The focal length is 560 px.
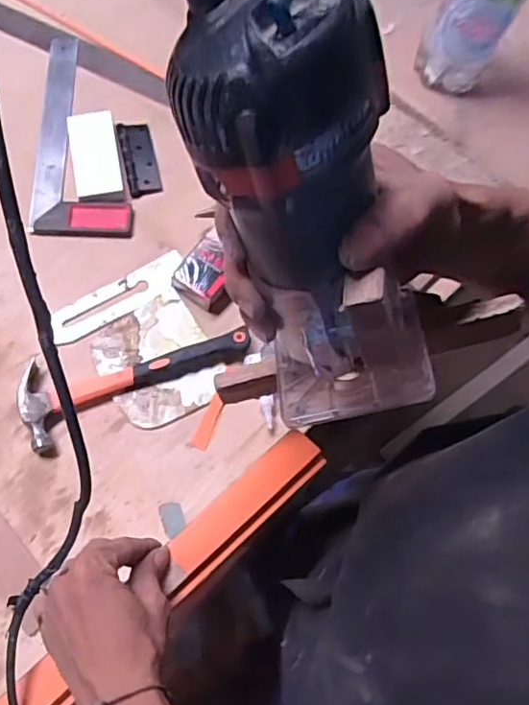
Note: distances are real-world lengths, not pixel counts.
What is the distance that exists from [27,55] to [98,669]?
0.831m

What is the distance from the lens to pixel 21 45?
81.5cm

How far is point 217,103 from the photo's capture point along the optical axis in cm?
22.4

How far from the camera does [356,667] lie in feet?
1.280

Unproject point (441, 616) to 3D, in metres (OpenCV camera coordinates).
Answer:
(0.101, 0.162, 0.340)

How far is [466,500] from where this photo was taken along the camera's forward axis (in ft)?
1.163

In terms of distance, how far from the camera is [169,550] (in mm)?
408

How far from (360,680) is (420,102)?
2.393 feet

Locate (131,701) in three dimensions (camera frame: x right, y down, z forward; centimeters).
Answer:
(-7.6, 20.6, 28.2)

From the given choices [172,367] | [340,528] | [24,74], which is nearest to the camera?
[340,528]

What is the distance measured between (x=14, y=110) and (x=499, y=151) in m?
0.662

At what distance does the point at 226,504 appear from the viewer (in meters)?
0.438

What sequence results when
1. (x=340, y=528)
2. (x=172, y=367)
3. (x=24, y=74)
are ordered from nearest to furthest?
(x=340, y=528), (x=172, y=367), (x=24, y=74)

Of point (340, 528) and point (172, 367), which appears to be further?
point (172, 367)

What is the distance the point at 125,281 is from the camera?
68.6 cm

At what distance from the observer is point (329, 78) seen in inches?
8.95

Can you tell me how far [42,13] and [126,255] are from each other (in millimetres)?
393

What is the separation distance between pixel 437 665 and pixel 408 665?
0.085ft

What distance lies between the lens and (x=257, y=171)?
236 mm

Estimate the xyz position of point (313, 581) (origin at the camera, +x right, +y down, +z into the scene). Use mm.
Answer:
(39, 203, 472)

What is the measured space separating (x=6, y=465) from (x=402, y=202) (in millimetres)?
474
